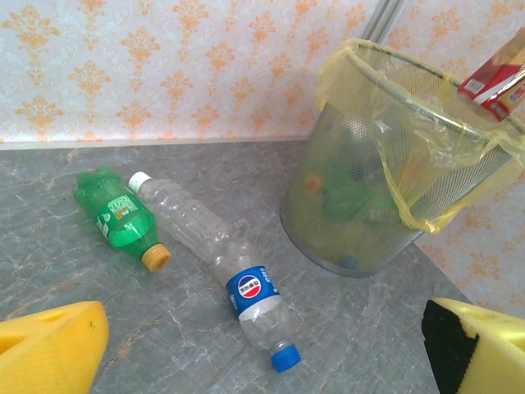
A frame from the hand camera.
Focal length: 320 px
Sweeping your eyes left to right across the picture, which one do you see second, the white cap at <139, 176> or the blue cap at <287, 357>?
=> The blue cap
Between the bin at <396, 143> and the image centre, which has the smaller pixel x-coordinate, the centre or the object?
=> The centre
With image x growing to the right, if the target is the white cap at <139, 176> and the gripper is at the blue cap at <287, 357>, is the error (target x minus gripper x) negative or positive?
=> Negative
Is the horizontal gap from the bin at <396, 143> to the right edge bigger than half the image width?
=> No
